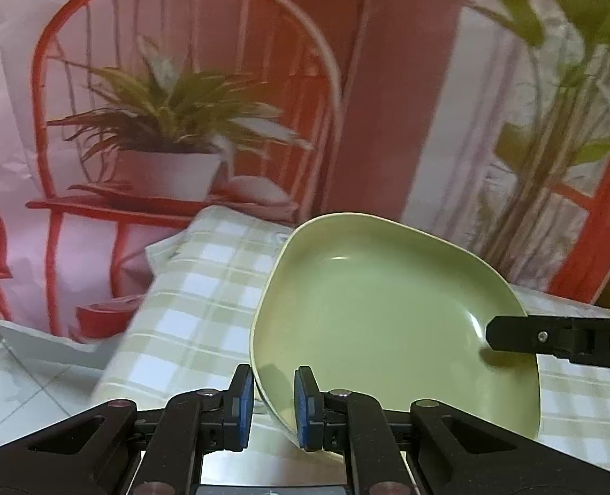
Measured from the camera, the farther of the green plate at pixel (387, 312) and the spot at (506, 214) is the spot at (506, 214).
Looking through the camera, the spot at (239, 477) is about 256 millimeters away.
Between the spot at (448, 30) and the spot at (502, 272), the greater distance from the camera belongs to the spot at (502, 272).
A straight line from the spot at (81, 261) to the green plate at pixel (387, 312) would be 557 millimeters long.
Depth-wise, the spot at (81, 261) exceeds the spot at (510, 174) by 86 millimeters.
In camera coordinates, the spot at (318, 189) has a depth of 555 millimeters.
